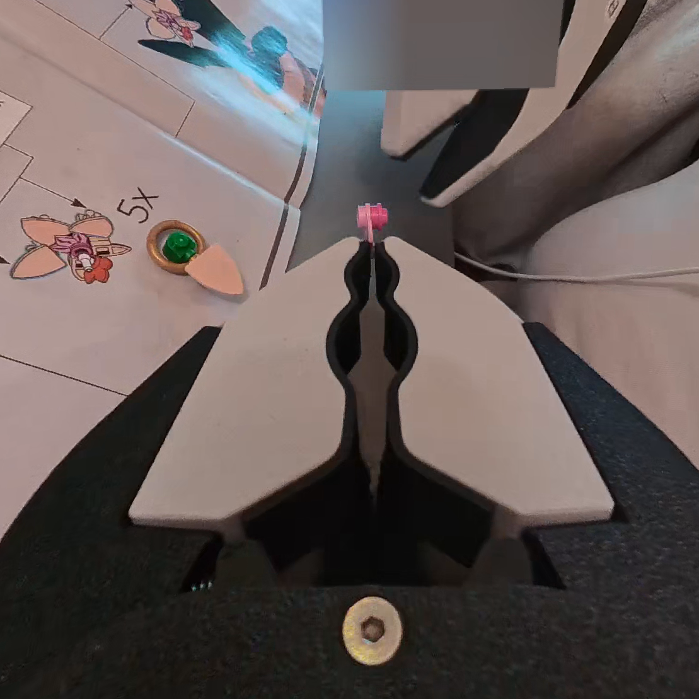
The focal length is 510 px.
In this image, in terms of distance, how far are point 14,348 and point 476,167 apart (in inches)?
5.23

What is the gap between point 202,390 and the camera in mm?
86

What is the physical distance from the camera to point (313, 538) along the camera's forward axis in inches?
3.12

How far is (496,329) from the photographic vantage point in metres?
0.093

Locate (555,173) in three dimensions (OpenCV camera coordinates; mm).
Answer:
(125, -108, 287)

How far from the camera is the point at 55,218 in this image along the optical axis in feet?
0.507

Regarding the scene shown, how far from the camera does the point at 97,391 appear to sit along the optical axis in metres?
0.147

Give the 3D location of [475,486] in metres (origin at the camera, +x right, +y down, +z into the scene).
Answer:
(0.017, 0.017, 0.070)

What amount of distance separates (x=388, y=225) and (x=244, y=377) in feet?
0.588

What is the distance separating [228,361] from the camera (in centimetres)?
9.0

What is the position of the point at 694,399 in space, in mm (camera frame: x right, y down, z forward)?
(128, 17, 185)

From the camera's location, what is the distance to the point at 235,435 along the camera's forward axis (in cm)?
7.8

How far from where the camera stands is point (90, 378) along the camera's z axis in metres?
0.147

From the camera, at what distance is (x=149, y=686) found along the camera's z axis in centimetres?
5.2
